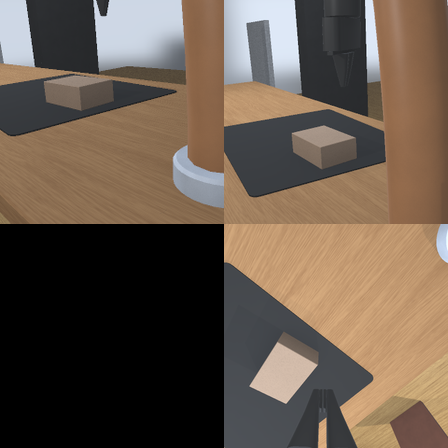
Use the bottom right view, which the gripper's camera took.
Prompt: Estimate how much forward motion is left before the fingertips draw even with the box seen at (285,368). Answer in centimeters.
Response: Roughly 11.4 centimetres

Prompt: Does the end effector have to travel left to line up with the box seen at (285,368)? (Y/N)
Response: Y

